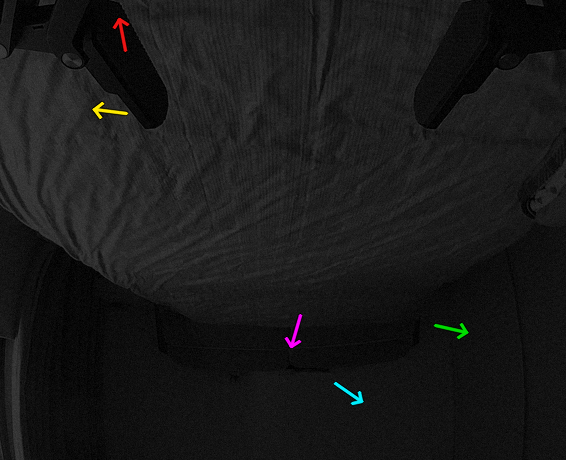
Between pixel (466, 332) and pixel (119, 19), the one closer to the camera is pixel (119, 19).
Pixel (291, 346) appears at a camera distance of 2.05 m.
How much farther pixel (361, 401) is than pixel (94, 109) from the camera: 1.71 m.
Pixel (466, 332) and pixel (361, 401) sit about 1.00 m from each other.
